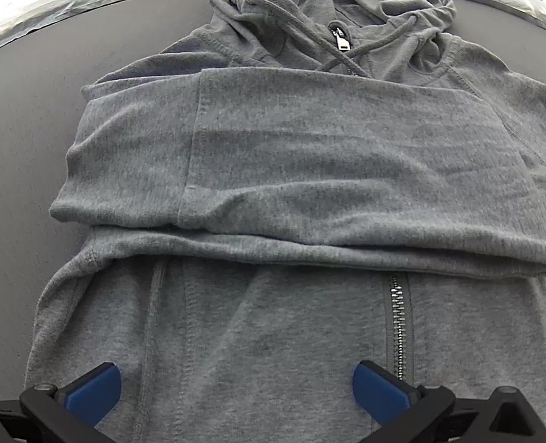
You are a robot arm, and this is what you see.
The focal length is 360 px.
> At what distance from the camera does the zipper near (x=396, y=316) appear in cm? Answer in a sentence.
The depth is 15 centimetres.
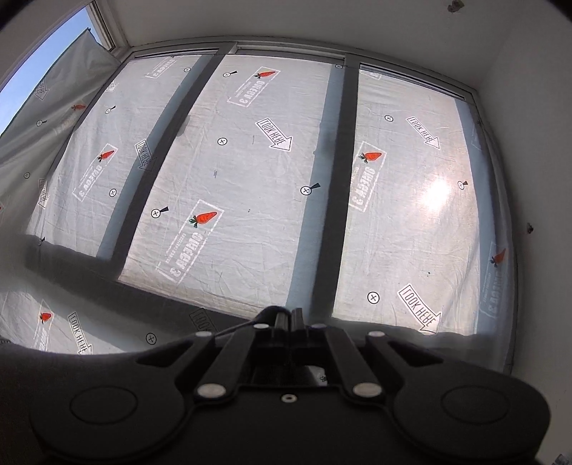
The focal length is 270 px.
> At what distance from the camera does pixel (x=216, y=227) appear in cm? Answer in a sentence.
The depth is 65 centimetres.
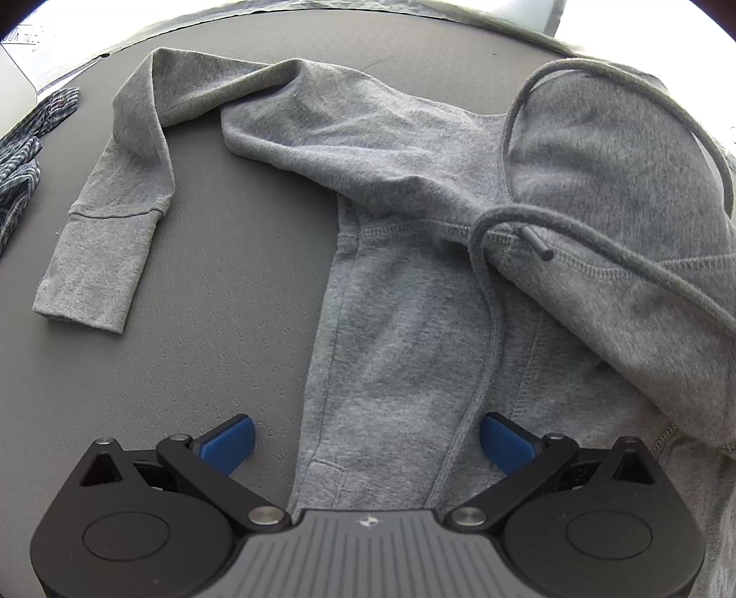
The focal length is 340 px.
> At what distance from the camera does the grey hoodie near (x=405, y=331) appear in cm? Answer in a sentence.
The depth is 15 centimetres.
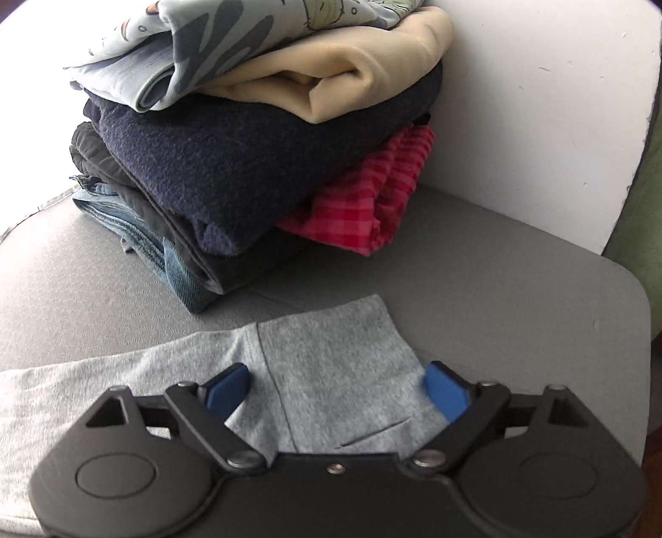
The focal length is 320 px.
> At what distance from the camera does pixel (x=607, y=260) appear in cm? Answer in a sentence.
The depth is 21 centimetres.
